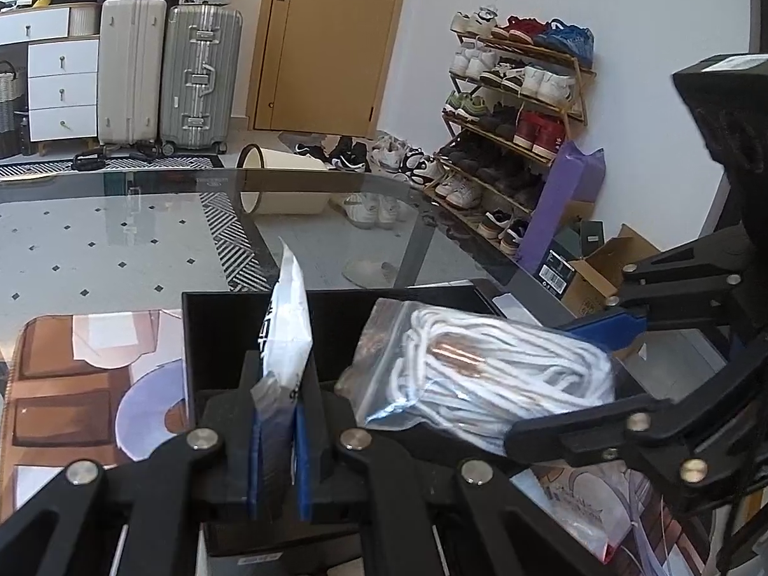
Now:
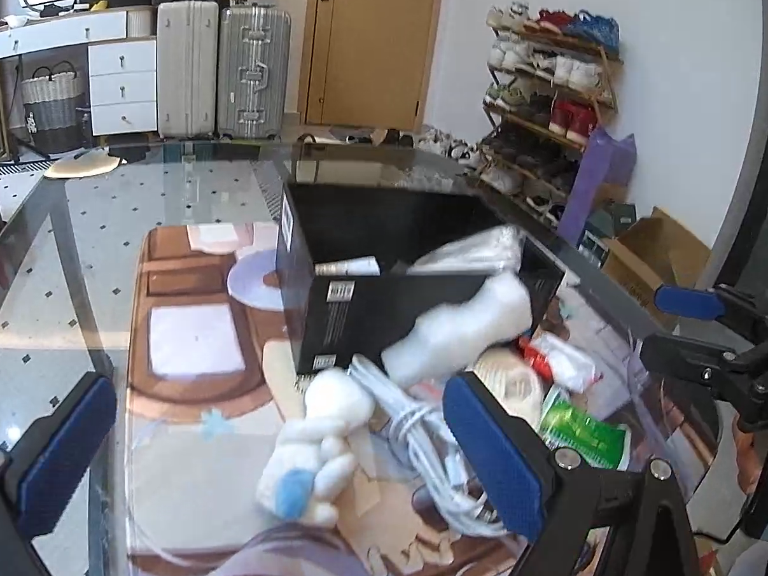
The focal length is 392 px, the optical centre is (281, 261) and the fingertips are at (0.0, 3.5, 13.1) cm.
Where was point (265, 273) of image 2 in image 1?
[169, 407]
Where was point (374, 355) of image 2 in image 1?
[316, 569]
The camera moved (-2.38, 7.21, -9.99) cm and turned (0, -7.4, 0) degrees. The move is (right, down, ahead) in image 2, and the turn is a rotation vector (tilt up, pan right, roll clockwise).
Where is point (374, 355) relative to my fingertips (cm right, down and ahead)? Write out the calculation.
In image 1: (316, 569)
Lens distortion: too large to triangulate
Estimated depth ~ 22.1 cm
Right of the camera ~ 5.5 cm
Down from the camera ~ 5.5 cm
Offset = (right, down, depth) - fingertips = (5.5, 5.5, 22.1) - (0.0, 3.5, 13.1) = (5.5, 2.0, 9.0) cm
Between the fingers? no
